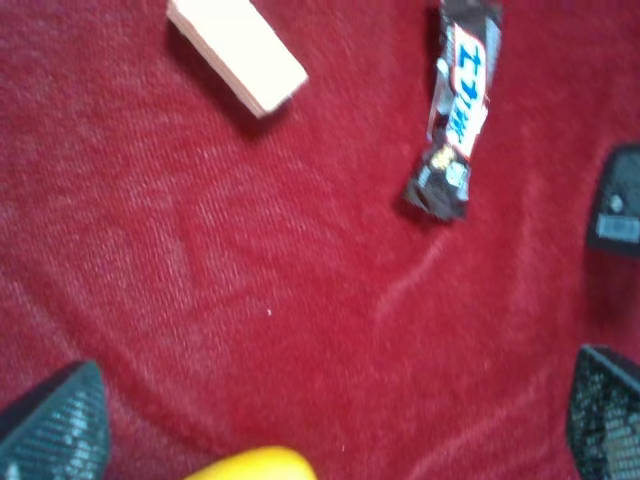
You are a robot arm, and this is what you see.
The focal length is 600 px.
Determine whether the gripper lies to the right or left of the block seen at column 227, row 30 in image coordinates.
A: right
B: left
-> A: right
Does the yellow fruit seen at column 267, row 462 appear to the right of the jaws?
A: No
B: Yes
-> A: No
